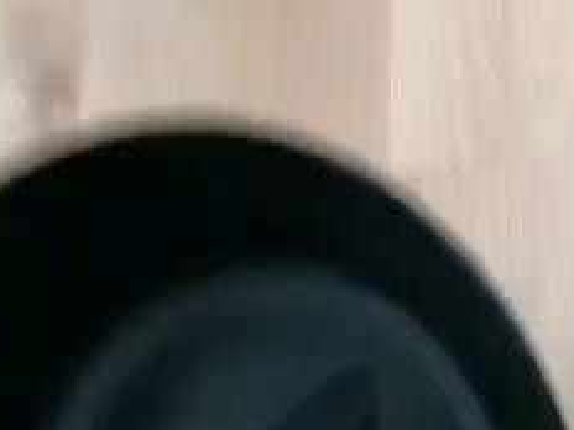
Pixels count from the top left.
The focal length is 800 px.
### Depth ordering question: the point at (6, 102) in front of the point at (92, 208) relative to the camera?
no

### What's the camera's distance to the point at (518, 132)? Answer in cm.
29.9cm

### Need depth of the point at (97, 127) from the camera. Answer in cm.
36.9cm

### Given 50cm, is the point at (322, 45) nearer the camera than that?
yes

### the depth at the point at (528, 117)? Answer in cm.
29.9cm

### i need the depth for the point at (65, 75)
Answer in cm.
38.4cm

